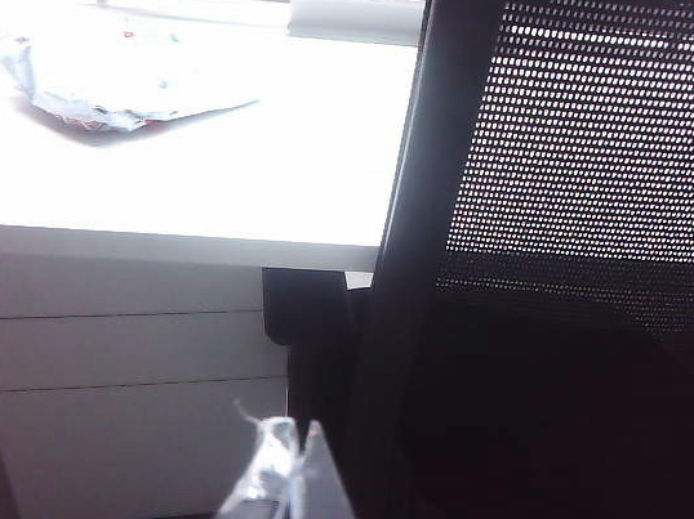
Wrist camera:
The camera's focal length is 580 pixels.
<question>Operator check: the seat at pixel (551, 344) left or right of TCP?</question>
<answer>Right, judging by the image.</answer>
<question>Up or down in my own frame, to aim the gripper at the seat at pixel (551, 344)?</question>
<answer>Shift down.</answer>
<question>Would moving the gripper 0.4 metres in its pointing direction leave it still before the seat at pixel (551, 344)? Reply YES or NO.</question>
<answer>NO.</answer>
